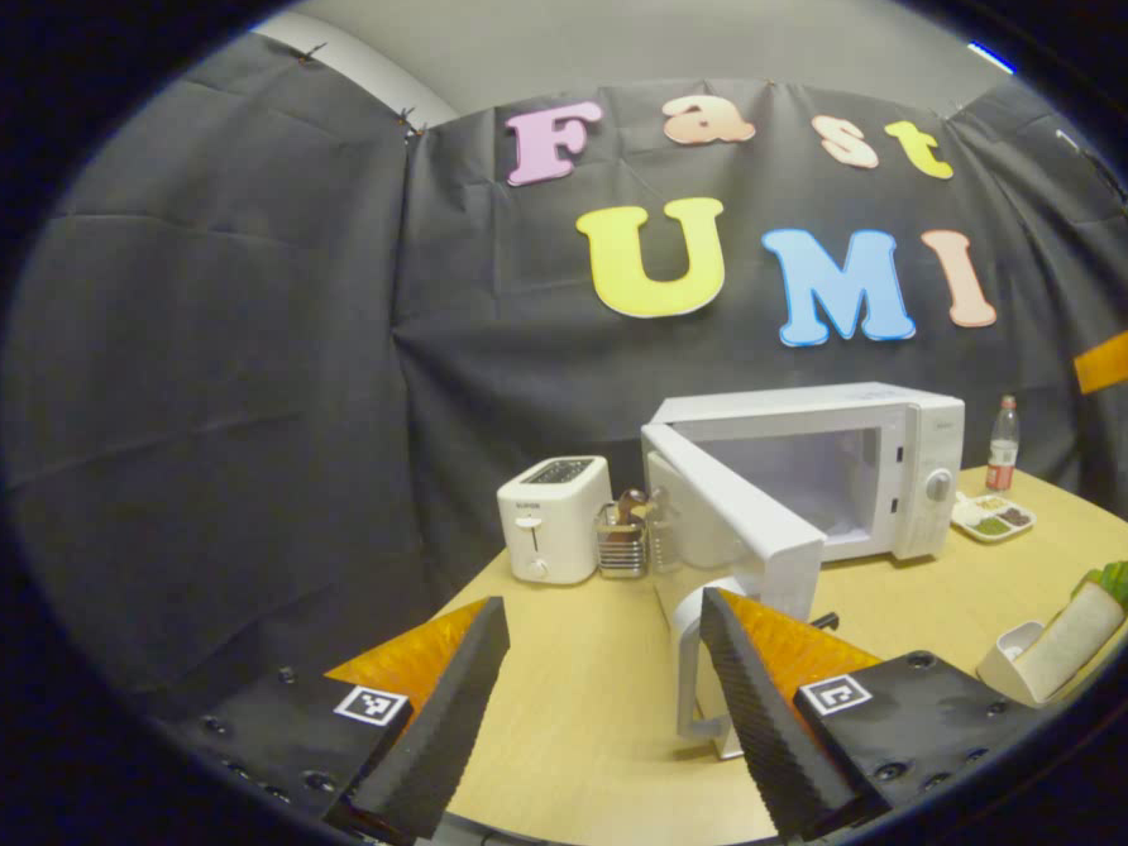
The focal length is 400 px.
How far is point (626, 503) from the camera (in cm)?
59.2
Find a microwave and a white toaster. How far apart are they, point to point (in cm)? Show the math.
Microwave: at (841, 472), depth ≈ 59.9 cm
White toaster: at (549, 501), depth ≈ 57.0 cm
Gap in the image plane ≈ 49.3 cm
Depth gap = 59.9 - 57.0 = 2.9 cm
Total distance = √(gap in the image plane² + depth gap²) = √(49.3² + 2.9²) = 49.4 cm
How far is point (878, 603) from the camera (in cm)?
37.7
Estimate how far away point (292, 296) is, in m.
0.638
